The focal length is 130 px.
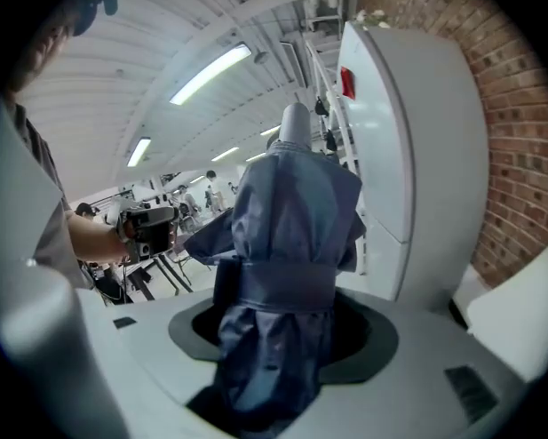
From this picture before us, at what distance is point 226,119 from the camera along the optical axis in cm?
289.5

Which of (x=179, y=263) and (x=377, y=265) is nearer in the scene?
(x=377, y=265)

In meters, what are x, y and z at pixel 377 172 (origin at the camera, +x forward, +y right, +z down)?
(0.515, 0.480, -0.221)

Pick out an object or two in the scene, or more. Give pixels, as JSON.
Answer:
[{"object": "umbrella", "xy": [287, 259]}]

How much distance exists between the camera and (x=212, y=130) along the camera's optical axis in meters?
3.147

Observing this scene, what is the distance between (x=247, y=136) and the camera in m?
4.508

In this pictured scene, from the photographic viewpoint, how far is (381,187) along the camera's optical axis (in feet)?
1.660

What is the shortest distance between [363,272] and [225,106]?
3.707 m

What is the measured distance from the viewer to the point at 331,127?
4.023 feet

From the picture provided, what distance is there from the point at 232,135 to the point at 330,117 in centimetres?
398.0

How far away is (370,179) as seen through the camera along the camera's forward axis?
0.612m

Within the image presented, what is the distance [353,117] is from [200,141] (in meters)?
4.367

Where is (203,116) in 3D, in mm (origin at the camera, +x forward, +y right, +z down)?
(2401, -1585, -2282)

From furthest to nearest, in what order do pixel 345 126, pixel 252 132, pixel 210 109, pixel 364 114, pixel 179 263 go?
1. pixel 252 132
2. pixel 210 109
3. pixel 179 263
4. pixel 345 126
5. pixel 364 114

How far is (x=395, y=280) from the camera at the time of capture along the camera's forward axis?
448 mm

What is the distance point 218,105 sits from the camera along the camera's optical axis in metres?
2.198

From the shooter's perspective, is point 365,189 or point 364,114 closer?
point 364,114

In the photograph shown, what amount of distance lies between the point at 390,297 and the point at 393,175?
1.976 ft
